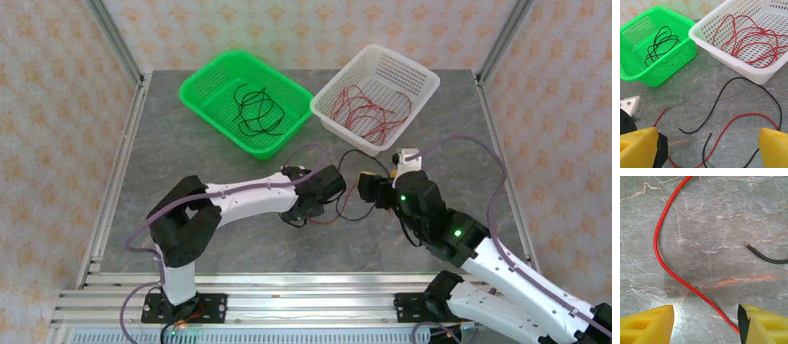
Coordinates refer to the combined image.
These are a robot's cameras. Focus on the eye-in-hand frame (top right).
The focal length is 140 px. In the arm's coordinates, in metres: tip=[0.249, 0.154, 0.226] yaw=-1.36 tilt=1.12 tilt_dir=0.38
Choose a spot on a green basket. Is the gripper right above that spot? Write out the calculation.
Green basket: at (675, 59)
Spot straight below the gripper: (745, 166)
Error right in the picture ~ -0.153 m
Error up in the picture ~ 0.270 m
Picture right, in the arm's axes = (cos(yaw), sin(yaw)) = (cos(-1.36), sin(-1.36)) = (0.209, -0.978)
Picture up, in the arm's axes = (-sin(yaw), cos(yaw)) = (0.978, 0.209)
Move = error right * picture right + error up * picture up = -0.153 * (0.209, -0.978) + 0.270 * (0.978, 0.209) = (0.232, 0.206) m
Goal = tip + move = (0.249, 0.154) + (0.232, 0.206) = (0.481, 0.360) m
Length of the move = sqrt(0.232**2 + 0.206**2) = 0.310 m
Lined up (within 0.02 m)? 0.310 >= 0.02, so no
